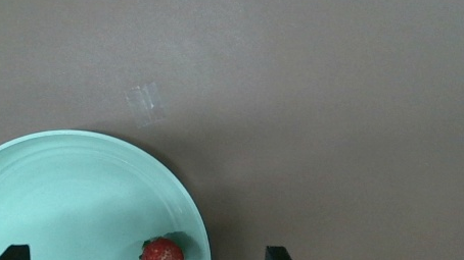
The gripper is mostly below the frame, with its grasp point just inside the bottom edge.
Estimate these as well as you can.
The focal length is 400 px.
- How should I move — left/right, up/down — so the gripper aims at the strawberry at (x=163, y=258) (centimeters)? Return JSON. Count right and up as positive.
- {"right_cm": 0.3, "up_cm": -5.2}
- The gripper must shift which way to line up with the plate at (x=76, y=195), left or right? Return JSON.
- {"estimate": "left"}
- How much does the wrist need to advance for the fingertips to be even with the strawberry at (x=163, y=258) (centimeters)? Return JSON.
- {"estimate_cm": 10.2}
